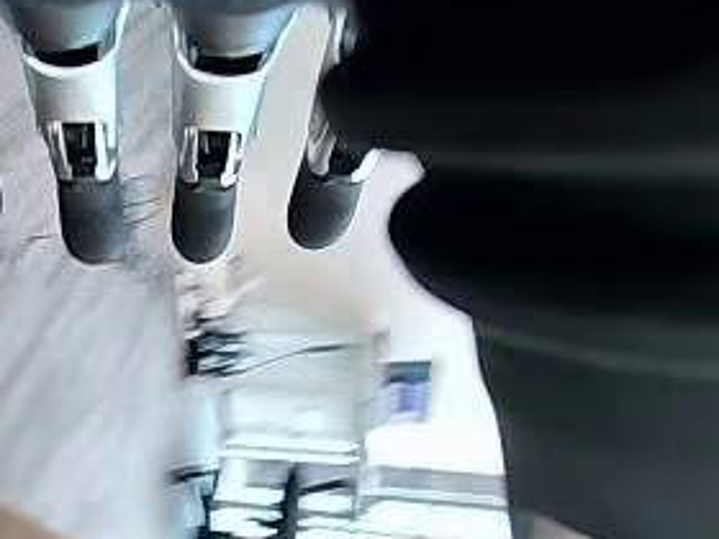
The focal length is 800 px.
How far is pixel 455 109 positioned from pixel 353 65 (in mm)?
12

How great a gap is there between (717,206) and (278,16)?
0.180 ft

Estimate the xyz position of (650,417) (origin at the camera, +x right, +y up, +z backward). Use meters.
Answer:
(0.027, -0.014, -0.081)

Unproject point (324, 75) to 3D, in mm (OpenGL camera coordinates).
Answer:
(-4, 19, -86)

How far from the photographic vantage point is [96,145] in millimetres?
138

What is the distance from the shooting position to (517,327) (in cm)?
8.1

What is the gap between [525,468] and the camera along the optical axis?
0.313 ft

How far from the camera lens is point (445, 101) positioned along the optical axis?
0.243ft

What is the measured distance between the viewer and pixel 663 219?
0.246ft

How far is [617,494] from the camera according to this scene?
8.9 cm

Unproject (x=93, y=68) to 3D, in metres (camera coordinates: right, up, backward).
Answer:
(-0.041, 0.031, -0.125)

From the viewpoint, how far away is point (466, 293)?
0.084 m

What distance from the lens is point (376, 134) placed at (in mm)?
82

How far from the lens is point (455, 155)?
0.253 ft
